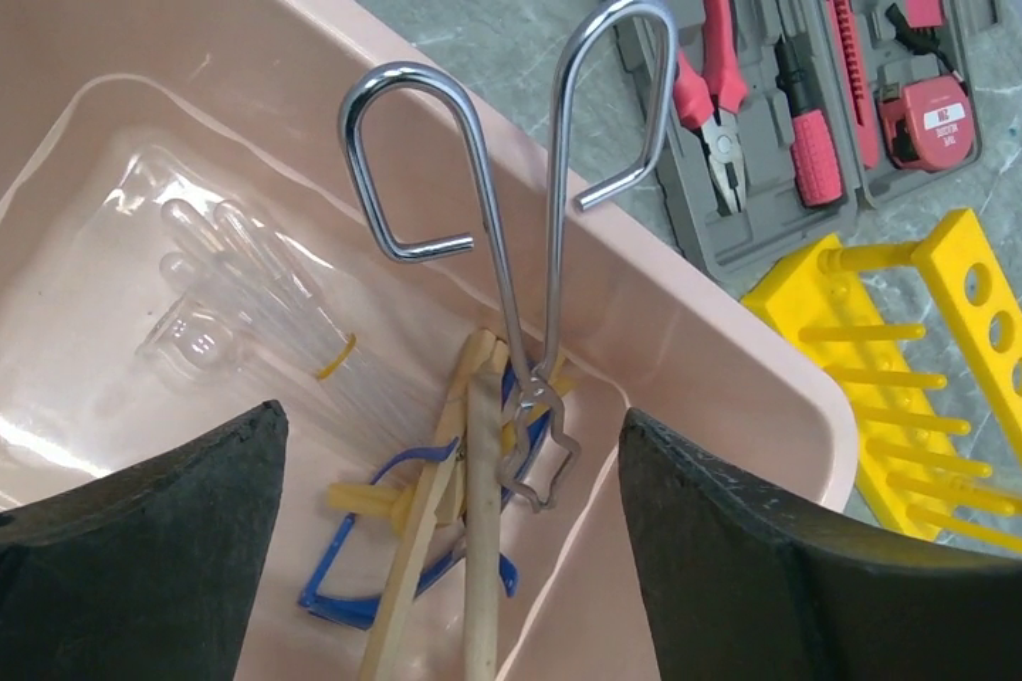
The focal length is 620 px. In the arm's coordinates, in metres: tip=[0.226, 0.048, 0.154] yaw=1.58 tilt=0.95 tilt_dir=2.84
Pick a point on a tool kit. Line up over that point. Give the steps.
Tool kit: pixel (801, 185)
Where the gripper would land: (344, 381)
Gap right in the image ≈ 0.266 m
Gap up in the image ≈ 0.115 m
Image right, in the arm's axes = (cos(yaw), sin(yaw)) = (cos(1.58), sin(1.58)) = (-0.009, 1.000)
Image up, in the arm's axes = (-sin(yaw), cos(yaw)) = (-1.000, -0.009)
Move = gap right * image right + gap up * image up = 0.266 * (-0.009, 1.000) + 0.115 * (-1.000, -0.009) = (-0.117, 0.265) m
Goal = tip + move = (0.226, 0.048) + (-0.117, 0.265) = (0.109, 0.313) m
Distance to move = sqrt((-0.117)^2 + 0.265^2) = 0.290 m
Already lined up (within 0.02 m)? 0.290 >= 0.02, so no
